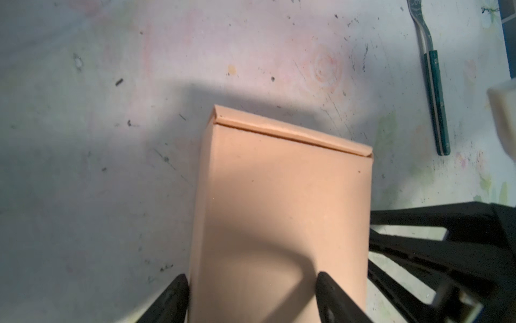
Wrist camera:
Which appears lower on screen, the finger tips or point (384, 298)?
point (384, 298)
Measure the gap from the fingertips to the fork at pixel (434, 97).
292 mm
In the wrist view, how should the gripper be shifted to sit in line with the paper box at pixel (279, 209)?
15 mm to the right; 33 mm up
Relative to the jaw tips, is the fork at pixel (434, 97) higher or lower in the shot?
higher
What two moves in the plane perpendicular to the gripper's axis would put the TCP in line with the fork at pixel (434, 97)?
225 mm to the right; 69 mm up
